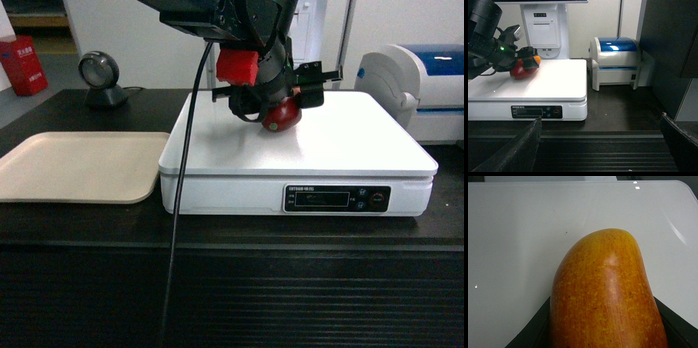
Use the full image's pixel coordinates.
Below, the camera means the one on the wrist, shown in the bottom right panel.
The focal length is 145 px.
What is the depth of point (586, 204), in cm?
15.5
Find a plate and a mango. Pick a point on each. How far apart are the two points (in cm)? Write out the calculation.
Plate: pixel (522, 230), depth ≈ 13.2 cm
Mango: pixel (604, 294), depth ≈ 5.9 cm
Gap in the image plane ≈ 8.0 cm
Depth gap = 13.2 − 5.9 = 7.3 cm
Total distance = √(gap in the image plane² + depth gap²) = √(8.0² + 7.3²) = 10.8 cm
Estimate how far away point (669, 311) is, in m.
0.074
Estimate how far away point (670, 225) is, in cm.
17.1
